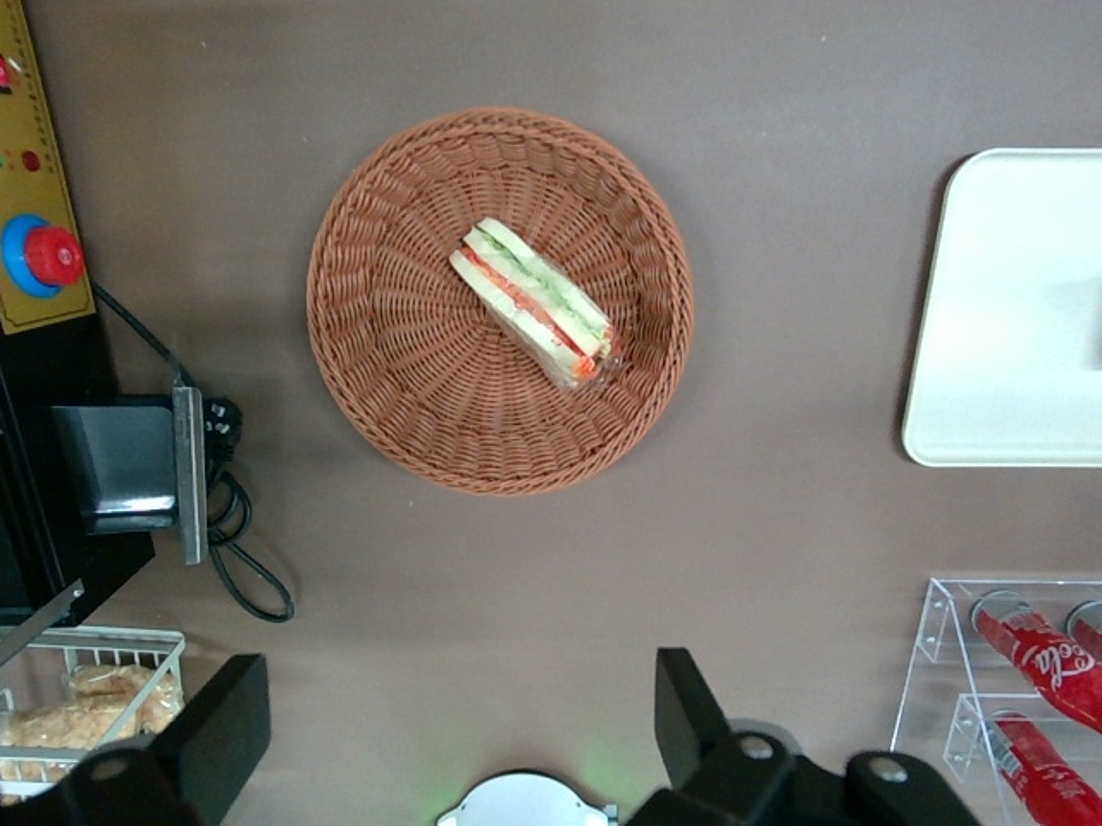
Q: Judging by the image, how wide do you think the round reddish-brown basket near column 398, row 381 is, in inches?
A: 11.4 inches.
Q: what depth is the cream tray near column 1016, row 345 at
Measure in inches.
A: 22.3 inches.
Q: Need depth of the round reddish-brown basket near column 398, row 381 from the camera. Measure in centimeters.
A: 56.1 centimeters.
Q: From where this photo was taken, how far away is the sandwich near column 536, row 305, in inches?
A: 18.0 inches.
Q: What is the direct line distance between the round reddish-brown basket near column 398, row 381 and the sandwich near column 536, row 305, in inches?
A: 6.5 inches.
